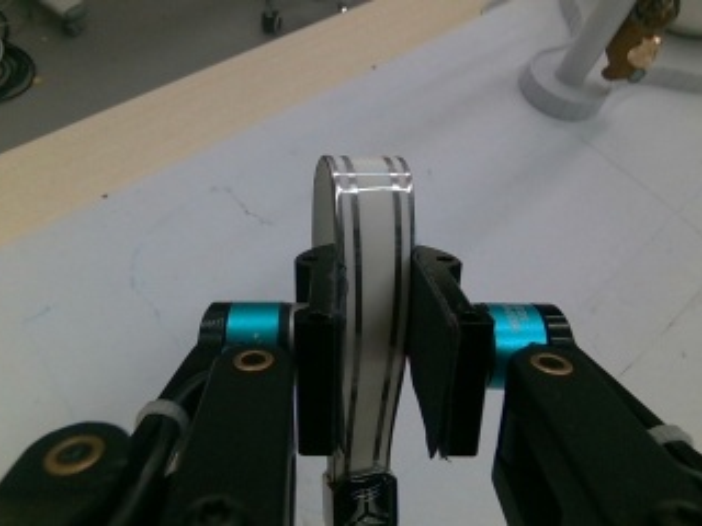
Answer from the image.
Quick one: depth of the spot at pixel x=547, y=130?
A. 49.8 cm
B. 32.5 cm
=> B
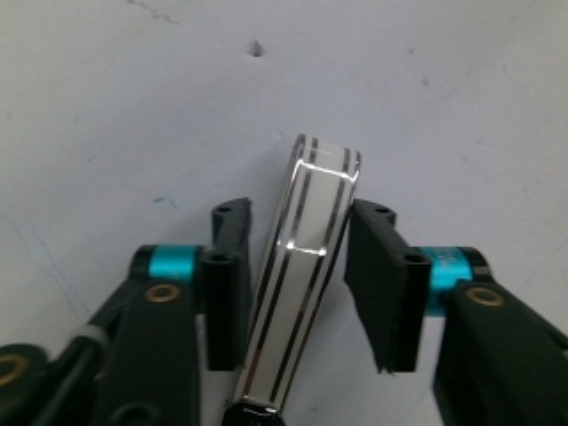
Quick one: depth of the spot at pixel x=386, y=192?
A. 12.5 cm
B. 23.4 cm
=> A
